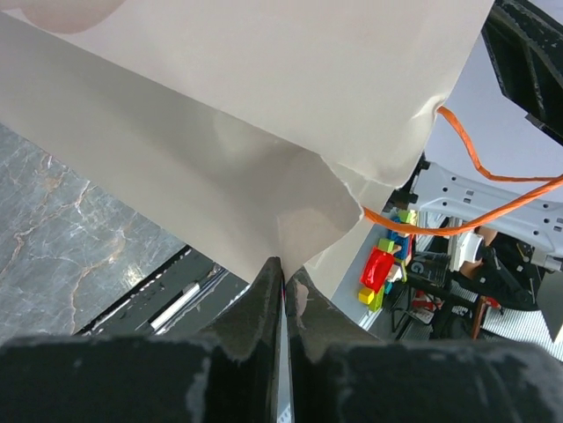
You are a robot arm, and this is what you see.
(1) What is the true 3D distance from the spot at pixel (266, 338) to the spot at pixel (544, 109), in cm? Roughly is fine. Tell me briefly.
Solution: Going straight from the spot at pixel (266, 338) to the spot at pixel (544, 109) covers 16 cm.
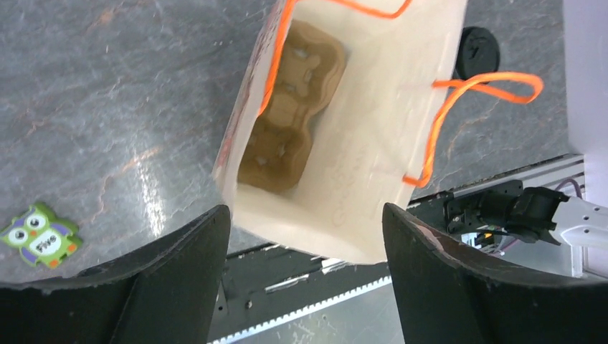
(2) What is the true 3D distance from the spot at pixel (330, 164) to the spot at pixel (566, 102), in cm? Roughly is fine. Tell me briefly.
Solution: Going straight from the spot at pixel (330, 164) to the spot at pixel (566, 102) covers 67 cm.
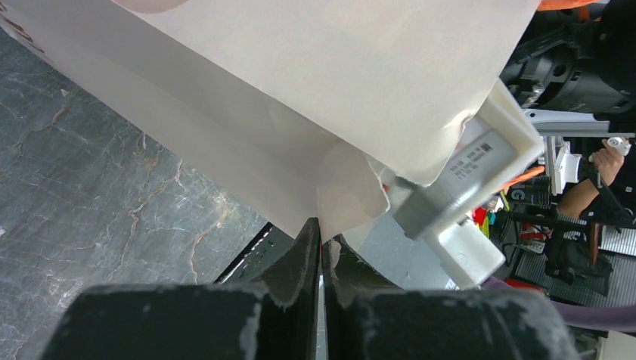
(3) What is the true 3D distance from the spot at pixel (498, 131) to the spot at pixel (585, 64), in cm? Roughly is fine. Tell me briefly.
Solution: Going straight from the spot at pixel (498, 131) to the spot at pixel (585, 64) covers 7 cm.
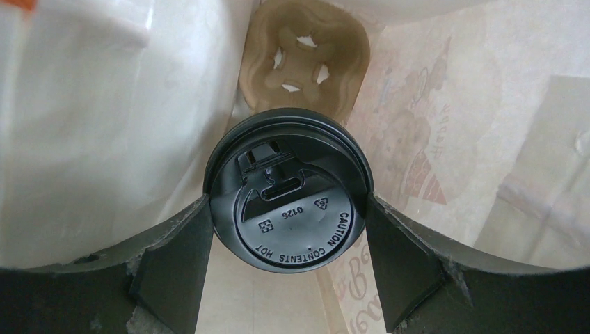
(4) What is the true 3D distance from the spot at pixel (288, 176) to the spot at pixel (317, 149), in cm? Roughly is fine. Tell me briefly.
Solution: Going straight from the spot at pixel (288, 176) to the spot at pixel (317, 149) covers 2 cm.
